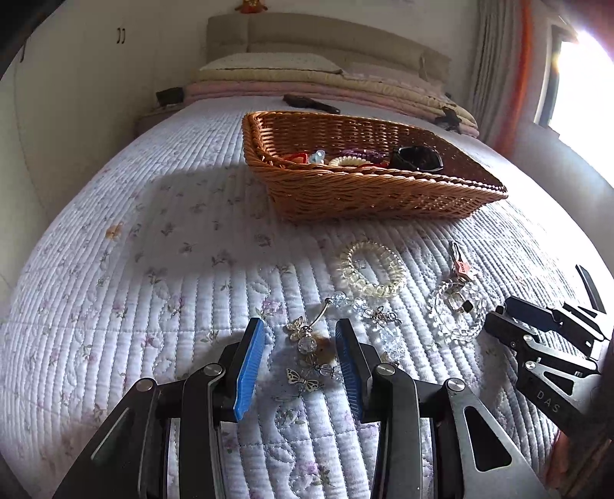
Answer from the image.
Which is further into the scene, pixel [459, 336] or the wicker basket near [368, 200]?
The wicker basket near [368, 200].

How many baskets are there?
One basket

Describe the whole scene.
A bed with a pale, flower-patterned quilt holds a brown wicker basket with several small items inside, and bracelets and other jewelry lie in front of it. A black gripper with blue-edged fingertips reaches in from the bottom, and another black gripper is at the right. Behind are folded bedding, a padded headboard, pale cabinets and a bright window with a grey curtain.

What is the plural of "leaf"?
The plural of "leaf" is "leaves".

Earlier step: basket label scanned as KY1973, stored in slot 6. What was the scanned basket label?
KY1973

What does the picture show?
Black robot grippers reach over a bed where jewelry lies in front of a wicker basket.

